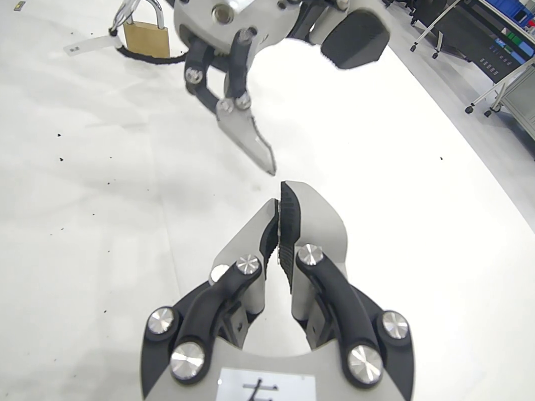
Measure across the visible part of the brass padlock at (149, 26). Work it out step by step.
Actual size ≈ 4.2 cm
Edges: (124, 31), (163, 24)
Size in the image = √((163 − 124)² + (31 − 24)²) = 40 px
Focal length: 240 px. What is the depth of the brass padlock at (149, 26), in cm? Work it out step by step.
Distance = focal length × actual size / size in the image = 240 × 4.2 / 40 = 25.2 cm
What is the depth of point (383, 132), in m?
0.310
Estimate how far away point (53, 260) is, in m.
0.150
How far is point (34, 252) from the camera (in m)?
0.150
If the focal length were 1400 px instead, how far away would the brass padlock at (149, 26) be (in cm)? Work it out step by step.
Distance = focal length × actual size / size in the image = 1400 × 4.2 / 40 = 147.0 cm
